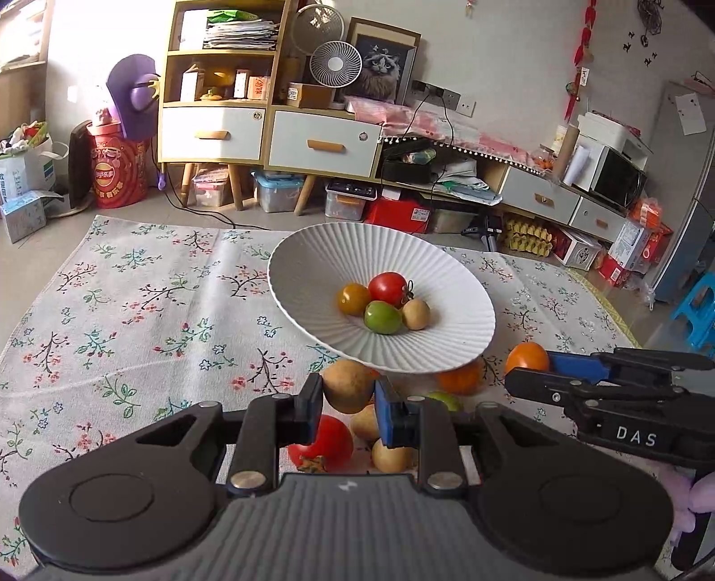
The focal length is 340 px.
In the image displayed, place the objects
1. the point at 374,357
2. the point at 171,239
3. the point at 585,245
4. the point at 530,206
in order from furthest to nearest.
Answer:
1. the point at 585,245
2. the point at 530,206
3. the point at 171,239
4. the point at 374,357

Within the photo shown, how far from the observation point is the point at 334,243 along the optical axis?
348 mm

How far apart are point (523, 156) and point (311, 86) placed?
87.9cm

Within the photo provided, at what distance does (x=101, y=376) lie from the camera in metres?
0.189

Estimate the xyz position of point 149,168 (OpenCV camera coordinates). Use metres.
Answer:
(-0.836, -0.509, 1.102)

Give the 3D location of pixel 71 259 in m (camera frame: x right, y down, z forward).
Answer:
(-0.326, -0.041, 0.278)

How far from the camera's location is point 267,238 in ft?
1.285

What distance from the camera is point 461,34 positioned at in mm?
1061

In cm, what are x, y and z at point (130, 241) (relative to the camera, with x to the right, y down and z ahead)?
(-27.0, -6.3, 33.1)

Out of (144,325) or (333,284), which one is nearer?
(144,325)

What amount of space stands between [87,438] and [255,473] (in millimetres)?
190

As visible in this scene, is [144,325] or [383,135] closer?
[144,325]

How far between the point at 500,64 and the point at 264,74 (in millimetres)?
1017

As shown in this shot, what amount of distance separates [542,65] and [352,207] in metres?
1.198

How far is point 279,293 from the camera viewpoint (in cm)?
25.1

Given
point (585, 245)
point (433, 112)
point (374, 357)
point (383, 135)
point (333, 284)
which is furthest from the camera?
point (585, 245)

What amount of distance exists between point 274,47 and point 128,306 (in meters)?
0.961

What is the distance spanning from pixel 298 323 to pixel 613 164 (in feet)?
5.544

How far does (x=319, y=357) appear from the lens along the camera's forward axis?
0.843 ft

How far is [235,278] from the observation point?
309mm

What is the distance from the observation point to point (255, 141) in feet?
3.277

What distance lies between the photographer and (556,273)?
0.498 metres

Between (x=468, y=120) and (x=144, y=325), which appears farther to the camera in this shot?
(x=468, y=120)
